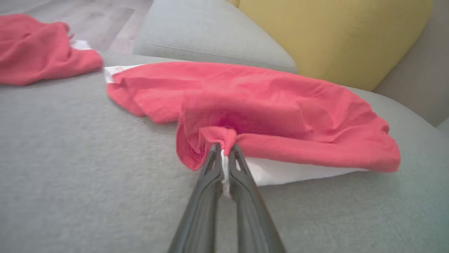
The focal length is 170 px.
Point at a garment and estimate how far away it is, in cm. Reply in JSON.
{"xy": [295, 119], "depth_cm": 16.1}
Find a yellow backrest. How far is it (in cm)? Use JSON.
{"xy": [346, 39], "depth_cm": 51.7}
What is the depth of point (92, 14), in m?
1.420
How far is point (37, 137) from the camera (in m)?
0.147
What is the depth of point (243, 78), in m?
0.238
